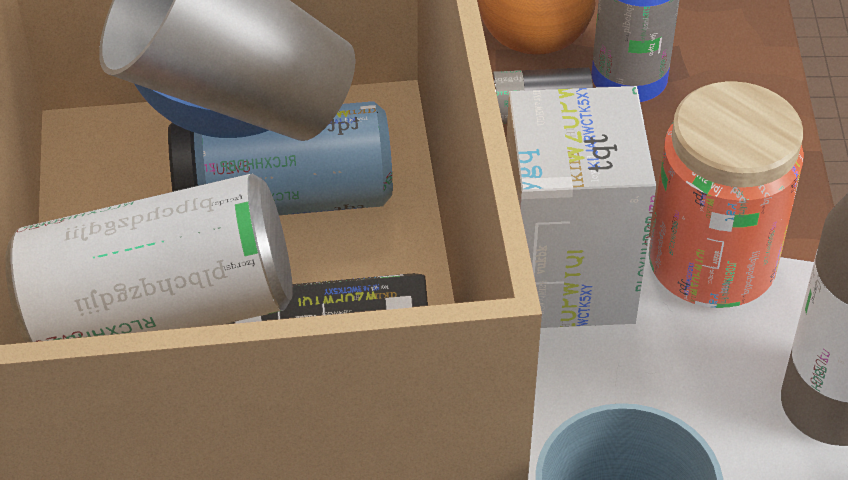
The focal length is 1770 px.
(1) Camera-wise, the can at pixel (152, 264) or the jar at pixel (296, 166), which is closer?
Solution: can
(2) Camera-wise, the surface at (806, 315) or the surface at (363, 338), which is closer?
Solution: surface at (363, 338)
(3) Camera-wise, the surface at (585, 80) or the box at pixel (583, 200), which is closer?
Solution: box at pixel (583, 200)
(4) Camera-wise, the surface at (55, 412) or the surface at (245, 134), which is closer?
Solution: surface at (55, 412)
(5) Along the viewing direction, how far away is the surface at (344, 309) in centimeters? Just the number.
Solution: 91
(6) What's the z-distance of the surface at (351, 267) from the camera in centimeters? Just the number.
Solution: 104
